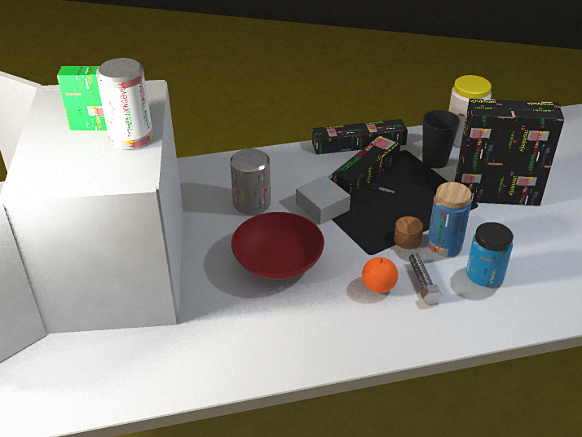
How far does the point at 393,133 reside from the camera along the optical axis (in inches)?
61.22

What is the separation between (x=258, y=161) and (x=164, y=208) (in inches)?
12.47

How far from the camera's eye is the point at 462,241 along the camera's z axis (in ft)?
4.267

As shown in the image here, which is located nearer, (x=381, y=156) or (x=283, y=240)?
(x=283, y=240)

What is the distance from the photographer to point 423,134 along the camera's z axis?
1483 millimetres

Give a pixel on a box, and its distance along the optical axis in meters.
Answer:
(367, 165), 1.455 meters

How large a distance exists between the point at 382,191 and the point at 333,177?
0.342 feet

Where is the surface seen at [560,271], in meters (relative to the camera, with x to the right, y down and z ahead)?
(0.475, 0.093, 1.284)

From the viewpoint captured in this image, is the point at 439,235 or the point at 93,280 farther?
the point at 439,235

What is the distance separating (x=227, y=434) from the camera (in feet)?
6.251

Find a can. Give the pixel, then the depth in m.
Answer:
(250, 181), 1.345 m

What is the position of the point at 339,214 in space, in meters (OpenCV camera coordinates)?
(0.093, -0.007, 1.399)

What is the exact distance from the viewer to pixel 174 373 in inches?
43.90

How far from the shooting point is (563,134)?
1.613 metres

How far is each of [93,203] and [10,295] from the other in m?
0.207

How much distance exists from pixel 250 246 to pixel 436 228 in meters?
0.333

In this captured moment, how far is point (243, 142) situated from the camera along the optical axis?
9.634 ft

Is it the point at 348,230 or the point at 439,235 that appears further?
the point at 348,230

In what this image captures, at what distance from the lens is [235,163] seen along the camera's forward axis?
1345 mm

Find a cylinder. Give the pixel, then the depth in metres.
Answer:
(408, 232), 1.303 metres
